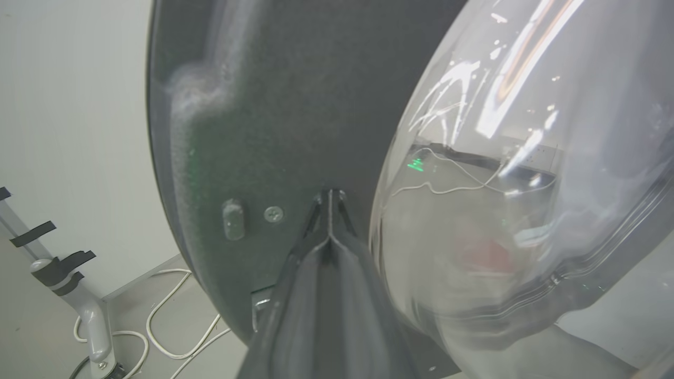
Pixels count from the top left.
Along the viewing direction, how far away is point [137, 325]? Roughly 74.4 centimeters.
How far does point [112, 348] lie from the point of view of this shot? Roughly 66.4 centimeters.
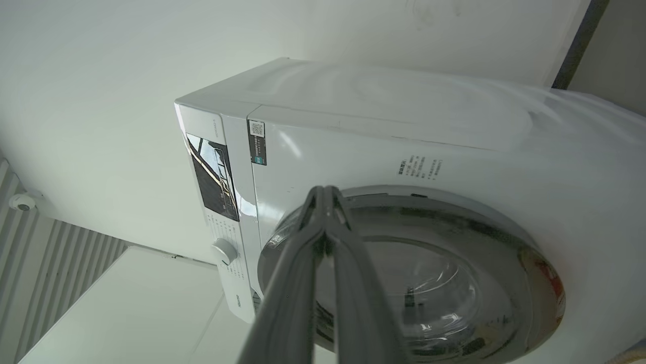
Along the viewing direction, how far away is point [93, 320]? Roughly 134.5 centimeters.
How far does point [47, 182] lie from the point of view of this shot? Roughly 158.6 centimeters.
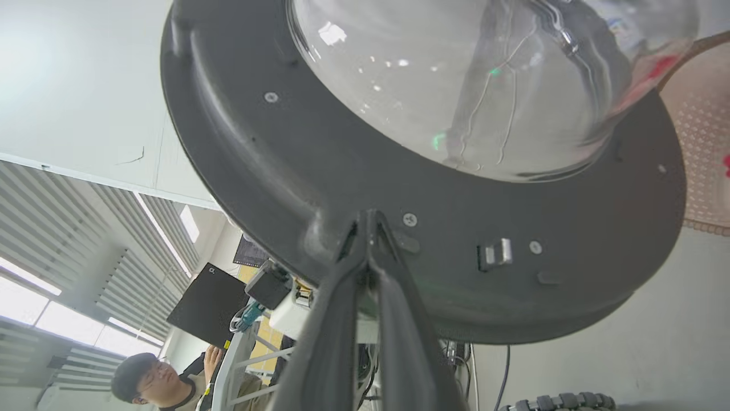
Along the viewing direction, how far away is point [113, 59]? Roughly 85.2 centimeters.
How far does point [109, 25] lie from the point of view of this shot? Roughly 87.0 centimeters.
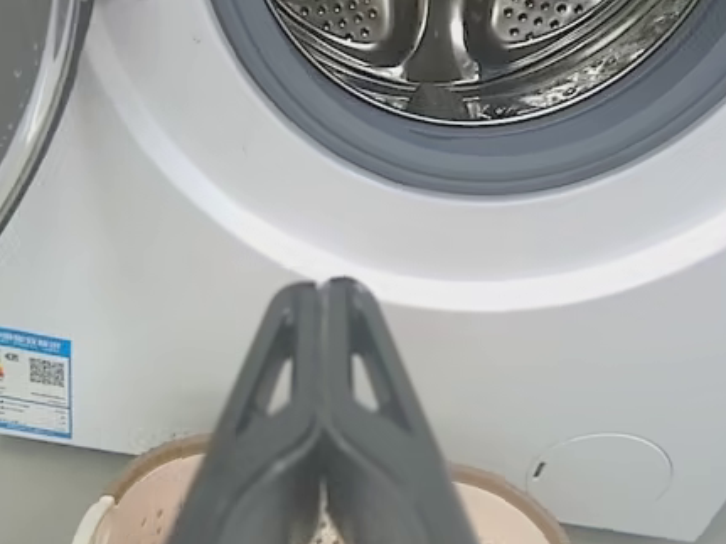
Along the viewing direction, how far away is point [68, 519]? Roughly 64.0 centimeters.
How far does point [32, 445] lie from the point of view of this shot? Roughly 69.1 centimeters.
